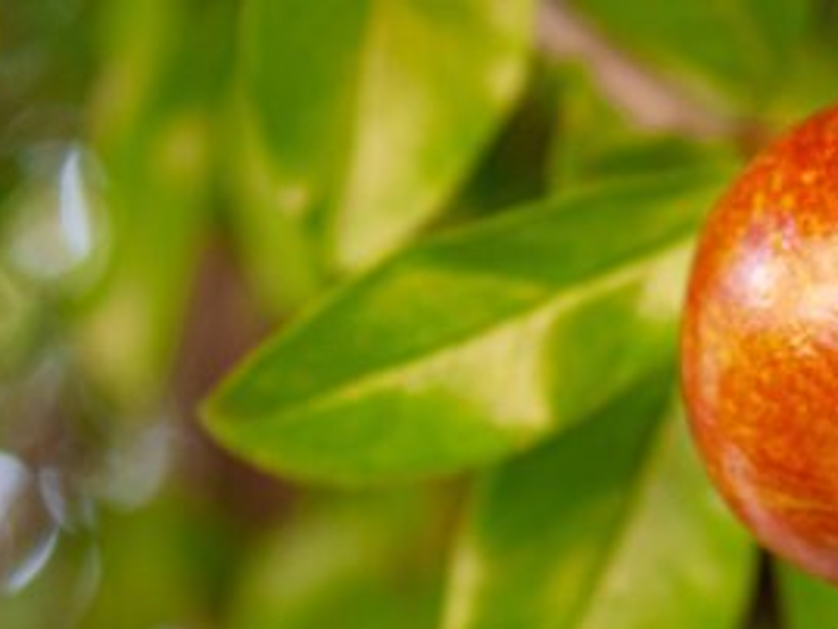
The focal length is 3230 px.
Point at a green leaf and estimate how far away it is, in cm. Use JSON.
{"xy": [475, 340], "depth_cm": 26.4}
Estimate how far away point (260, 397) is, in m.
0.261
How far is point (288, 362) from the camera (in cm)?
26.0
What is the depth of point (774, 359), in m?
0.228
